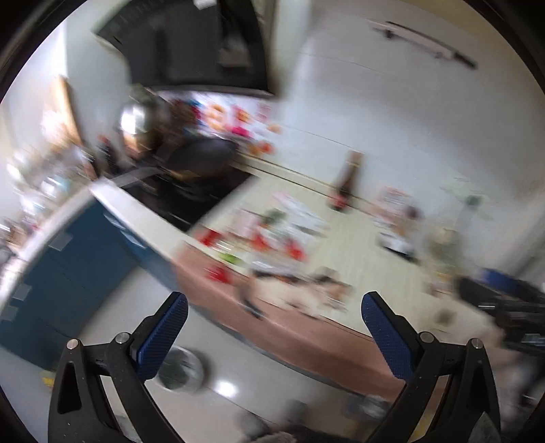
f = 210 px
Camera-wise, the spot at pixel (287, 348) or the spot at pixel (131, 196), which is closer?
The spot at pixel (287, 348).

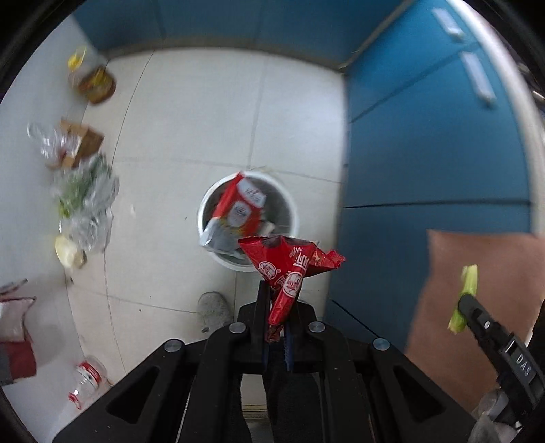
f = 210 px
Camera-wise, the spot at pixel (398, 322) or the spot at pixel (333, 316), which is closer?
The spot at pixel (398, 322).

